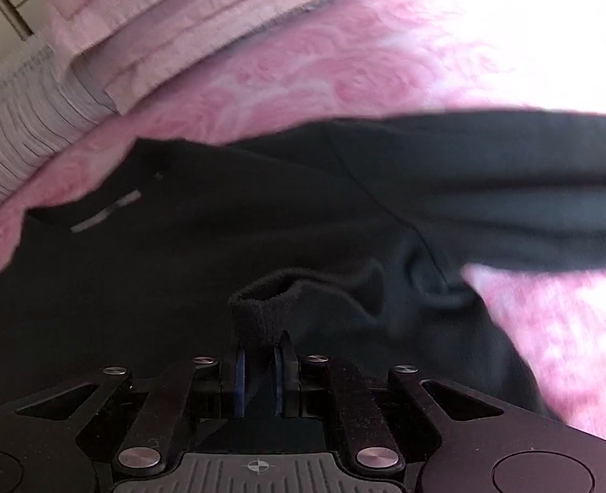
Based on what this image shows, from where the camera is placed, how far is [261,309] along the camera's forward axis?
110mm

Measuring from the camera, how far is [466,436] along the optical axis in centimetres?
6.0

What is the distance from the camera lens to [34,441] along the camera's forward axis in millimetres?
50

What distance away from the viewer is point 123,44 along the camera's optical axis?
0.381 m

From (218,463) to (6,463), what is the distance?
34mm

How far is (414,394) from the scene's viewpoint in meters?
0.077

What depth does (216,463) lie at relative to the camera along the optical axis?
0.054 m

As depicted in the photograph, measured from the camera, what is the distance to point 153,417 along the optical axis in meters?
0.064

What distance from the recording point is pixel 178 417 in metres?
0.066

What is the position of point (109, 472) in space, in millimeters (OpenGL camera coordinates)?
(-29, -36, -50)

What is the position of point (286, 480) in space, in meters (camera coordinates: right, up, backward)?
(-0.001, -0.034, -0.051)

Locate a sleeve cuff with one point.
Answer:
[262, 306]

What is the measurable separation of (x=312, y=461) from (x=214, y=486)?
0.051 feet

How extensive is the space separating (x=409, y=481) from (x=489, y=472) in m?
0.013
